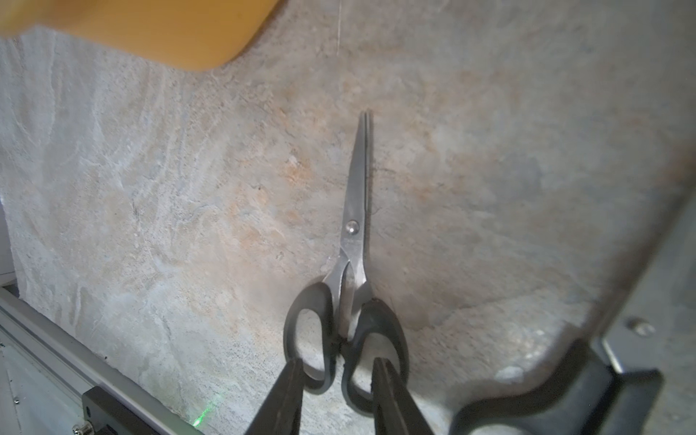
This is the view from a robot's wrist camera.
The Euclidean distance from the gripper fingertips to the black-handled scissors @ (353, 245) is four centimetres.
